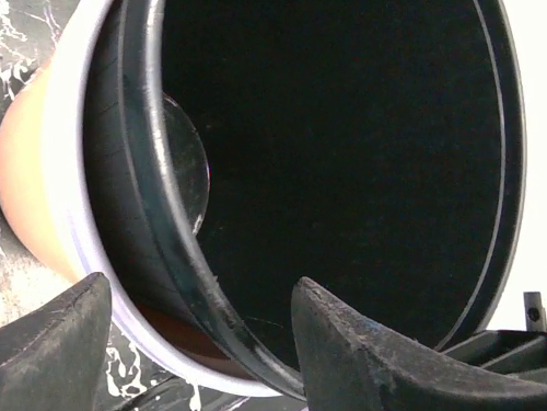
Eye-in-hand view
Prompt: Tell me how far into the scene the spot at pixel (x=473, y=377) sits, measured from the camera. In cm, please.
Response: I'd estimate 7.3 cm.

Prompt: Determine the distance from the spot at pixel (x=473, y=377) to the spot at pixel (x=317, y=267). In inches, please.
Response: It's about 8.3 in.

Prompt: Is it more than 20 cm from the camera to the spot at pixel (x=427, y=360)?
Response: No.

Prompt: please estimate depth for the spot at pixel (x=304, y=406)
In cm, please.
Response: It's about 65.9 cm away.

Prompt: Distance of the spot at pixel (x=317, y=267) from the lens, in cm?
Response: 28.4 cm or so.

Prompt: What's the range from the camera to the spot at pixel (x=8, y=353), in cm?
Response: Somewhere near 7.5 cm.

